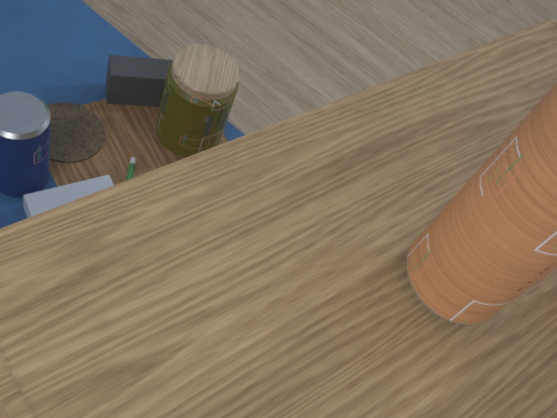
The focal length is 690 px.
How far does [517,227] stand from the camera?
0.270 meters

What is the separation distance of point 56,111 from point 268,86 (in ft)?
3.789

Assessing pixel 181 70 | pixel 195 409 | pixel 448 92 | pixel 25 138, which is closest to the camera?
pixel 195 409

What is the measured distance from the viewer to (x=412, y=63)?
223.9 centimetres

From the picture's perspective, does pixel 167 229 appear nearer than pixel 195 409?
No

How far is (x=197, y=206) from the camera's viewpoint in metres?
0.330

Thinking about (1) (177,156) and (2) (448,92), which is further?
(1) (177,156)

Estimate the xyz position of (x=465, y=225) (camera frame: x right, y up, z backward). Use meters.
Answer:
(0.080, -0.007, -0.293)

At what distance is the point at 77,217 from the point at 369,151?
162 millimetres

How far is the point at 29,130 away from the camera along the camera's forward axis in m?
0.727

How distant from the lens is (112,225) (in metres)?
0.312

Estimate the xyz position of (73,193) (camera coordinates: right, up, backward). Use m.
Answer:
(-0.240, 0.018, -0.809)

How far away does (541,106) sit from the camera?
9.97 inches

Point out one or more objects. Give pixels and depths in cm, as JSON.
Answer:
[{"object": "jar", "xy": [197, 99], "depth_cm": 82.3}, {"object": "block", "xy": [136, 80], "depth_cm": 89.8}, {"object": "can", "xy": [17, 143], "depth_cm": 72.7}]

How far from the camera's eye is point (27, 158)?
0.753 metres

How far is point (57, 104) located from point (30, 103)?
157 millimetres

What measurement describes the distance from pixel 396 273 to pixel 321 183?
6.1 centimetres

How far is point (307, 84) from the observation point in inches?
80.64
